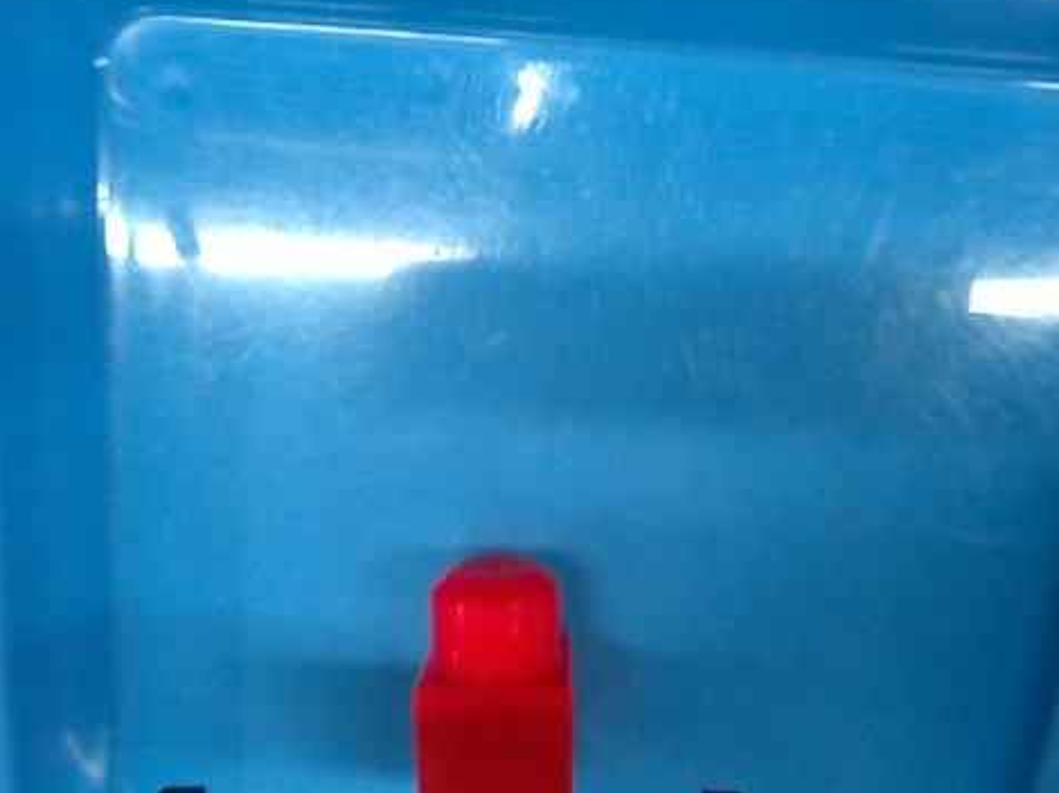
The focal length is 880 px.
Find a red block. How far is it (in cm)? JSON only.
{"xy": [492, 692], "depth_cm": 16.6}
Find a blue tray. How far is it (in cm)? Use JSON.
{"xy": [773, 303], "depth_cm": 17.7}
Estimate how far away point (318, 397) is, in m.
0.18
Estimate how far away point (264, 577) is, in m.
0.20
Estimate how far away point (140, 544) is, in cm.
19.4
